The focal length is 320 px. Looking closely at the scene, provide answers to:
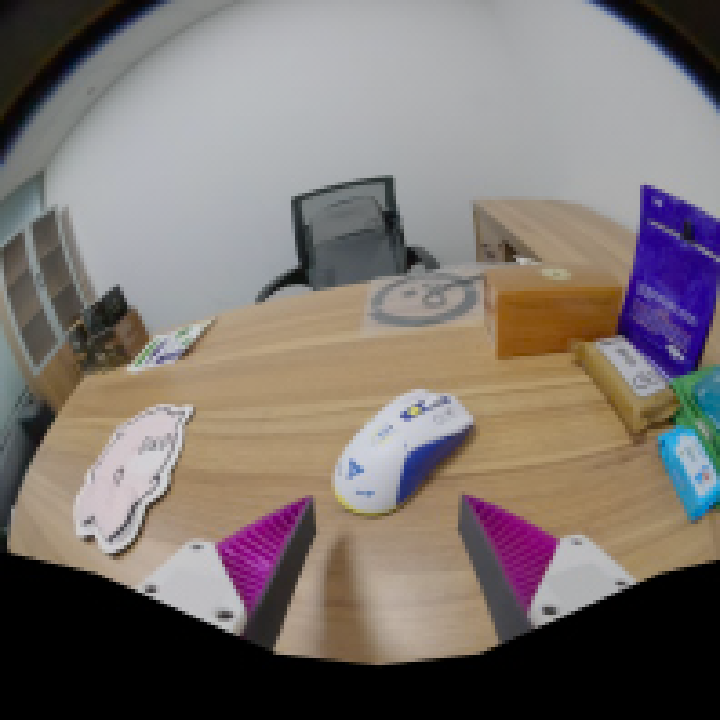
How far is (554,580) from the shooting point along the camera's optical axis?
62 mm

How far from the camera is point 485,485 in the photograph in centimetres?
20.2

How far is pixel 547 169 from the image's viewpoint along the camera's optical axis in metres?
1.135

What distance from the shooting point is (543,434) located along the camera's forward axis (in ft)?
0.724

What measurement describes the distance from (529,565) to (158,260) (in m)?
2.284

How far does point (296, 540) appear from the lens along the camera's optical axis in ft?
0.378

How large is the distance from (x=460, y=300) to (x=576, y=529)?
1.105 ft

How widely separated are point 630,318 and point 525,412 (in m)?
0.189

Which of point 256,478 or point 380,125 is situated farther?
point 380,125

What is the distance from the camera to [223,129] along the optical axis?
4.015ft

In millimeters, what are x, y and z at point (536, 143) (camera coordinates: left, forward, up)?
(-820, 1073, 1066)

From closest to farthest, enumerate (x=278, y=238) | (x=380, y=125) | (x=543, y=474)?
1. (x=543, y=474)
2. (x=380, y=125)
3. (x=278, y=238)

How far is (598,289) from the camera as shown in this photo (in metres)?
0.244

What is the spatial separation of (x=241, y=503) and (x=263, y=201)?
1.629m

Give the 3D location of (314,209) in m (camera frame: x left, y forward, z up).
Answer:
(0.186, 1.158, 0.601)

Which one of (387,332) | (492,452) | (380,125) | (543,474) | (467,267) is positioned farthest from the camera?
(380,125)

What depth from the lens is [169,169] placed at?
1351mm

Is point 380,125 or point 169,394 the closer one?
point 169,394

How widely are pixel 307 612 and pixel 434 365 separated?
0.258 metres

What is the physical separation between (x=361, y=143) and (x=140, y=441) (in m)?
1.493

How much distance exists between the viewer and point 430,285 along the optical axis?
48.1cm

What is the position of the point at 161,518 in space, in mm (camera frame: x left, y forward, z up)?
(197, 235, -149)

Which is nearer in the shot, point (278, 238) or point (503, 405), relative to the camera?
point (503, 405)
